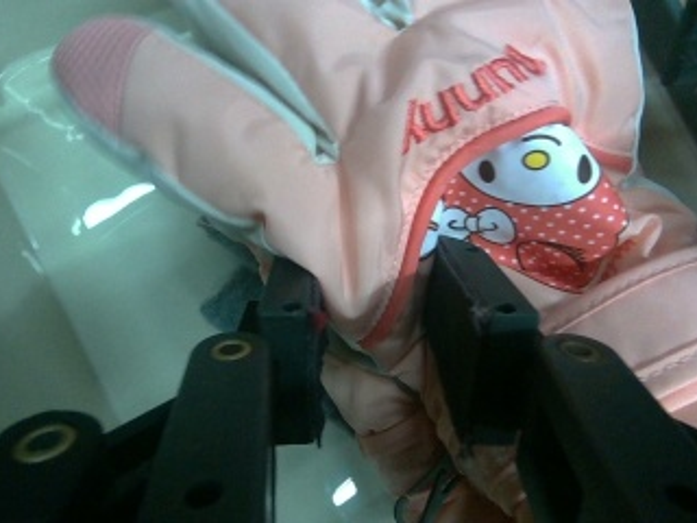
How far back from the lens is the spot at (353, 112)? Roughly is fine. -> Approximately 0.10 meters.
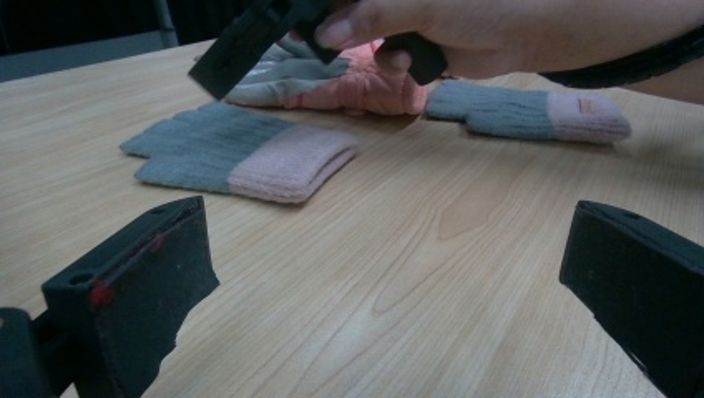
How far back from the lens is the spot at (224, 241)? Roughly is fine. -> Approximately 0.19 meters.
